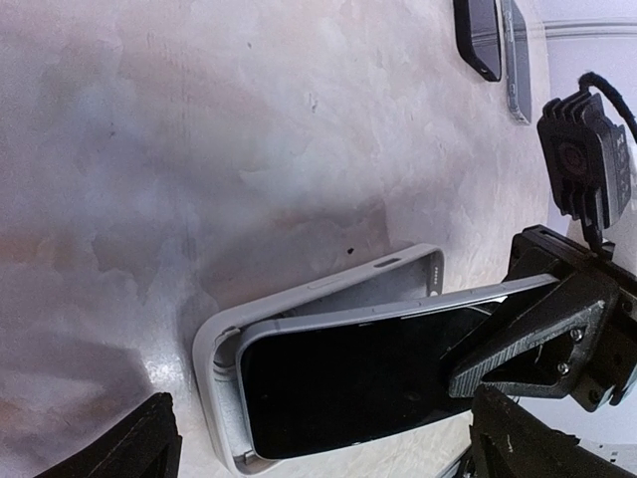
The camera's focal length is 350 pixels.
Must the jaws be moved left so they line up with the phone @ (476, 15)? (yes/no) No.
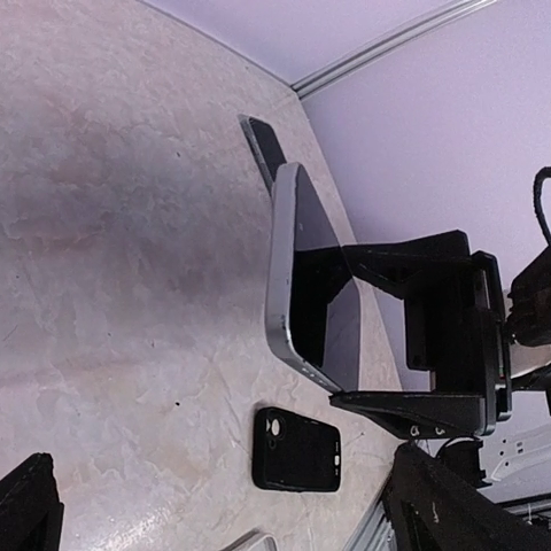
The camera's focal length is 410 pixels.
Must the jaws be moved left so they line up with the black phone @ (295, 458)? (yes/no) No.
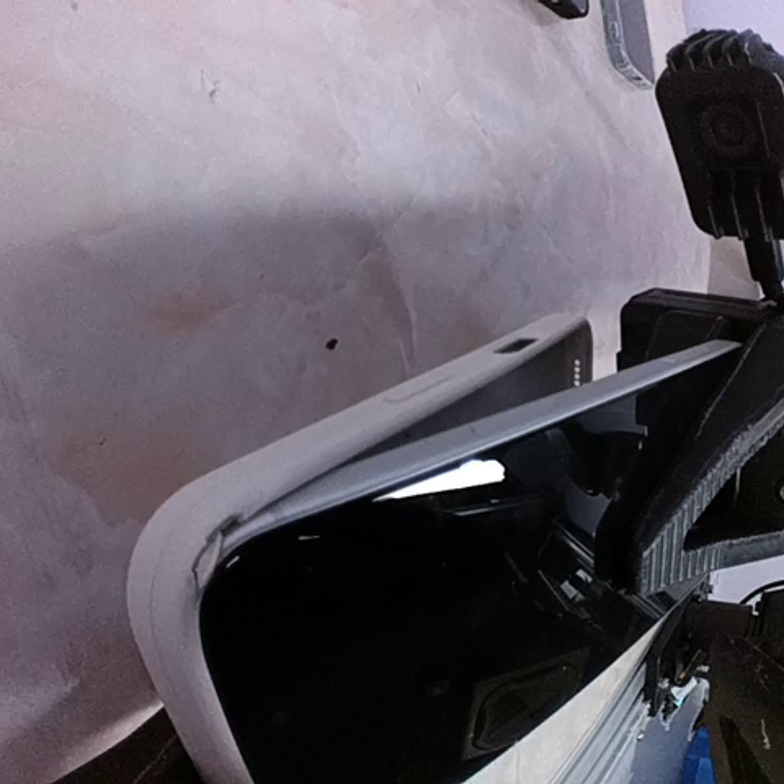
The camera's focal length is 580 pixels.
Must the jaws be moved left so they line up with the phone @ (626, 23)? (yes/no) No.
